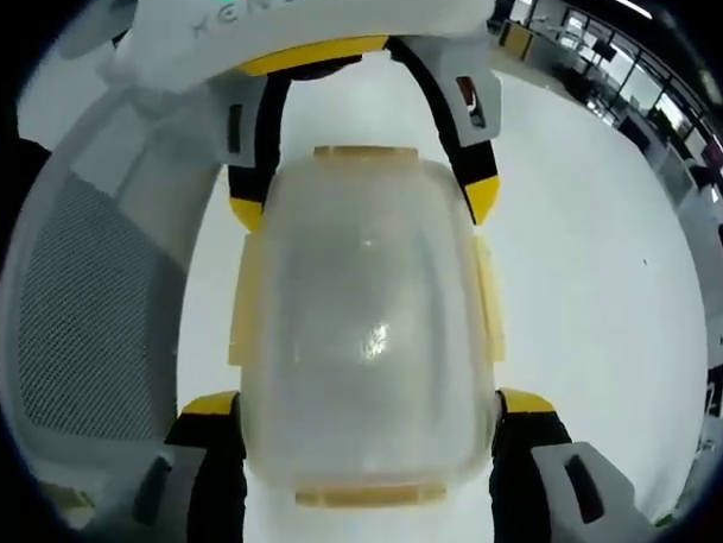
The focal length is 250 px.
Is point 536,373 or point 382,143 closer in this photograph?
point 536,373

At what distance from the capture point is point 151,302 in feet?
0.54

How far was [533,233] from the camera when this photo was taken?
0.20 metres

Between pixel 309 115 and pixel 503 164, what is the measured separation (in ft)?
0.79

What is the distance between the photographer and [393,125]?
0.26 metres

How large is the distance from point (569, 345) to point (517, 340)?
65 mm

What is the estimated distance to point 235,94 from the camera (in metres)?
0.07

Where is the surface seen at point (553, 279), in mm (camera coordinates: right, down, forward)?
(180, 7, 185)

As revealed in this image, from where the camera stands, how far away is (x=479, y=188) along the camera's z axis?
0.12m

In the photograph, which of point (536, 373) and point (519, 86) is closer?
point (536, 373)

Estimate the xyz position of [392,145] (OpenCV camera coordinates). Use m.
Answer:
(0.032, -0.133, 0.241)

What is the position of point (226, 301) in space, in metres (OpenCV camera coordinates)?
(-0.107, 0.023, 0.178)

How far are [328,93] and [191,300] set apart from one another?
1.026 ft

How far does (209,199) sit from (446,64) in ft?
0.80

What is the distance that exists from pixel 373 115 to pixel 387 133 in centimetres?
4.1

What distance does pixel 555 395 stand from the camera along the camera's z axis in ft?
0.48

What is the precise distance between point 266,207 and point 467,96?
10.6 cm

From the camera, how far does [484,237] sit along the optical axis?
20.0cm

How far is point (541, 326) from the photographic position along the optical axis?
6.66 inches

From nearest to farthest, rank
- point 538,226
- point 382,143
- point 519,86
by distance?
point 538,226 < point 382,143 < point 519,86

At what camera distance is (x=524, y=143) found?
0.26 meters

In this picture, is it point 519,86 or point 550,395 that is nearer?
point 550,395

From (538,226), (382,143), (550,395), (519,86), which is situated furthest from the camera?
(519,86)
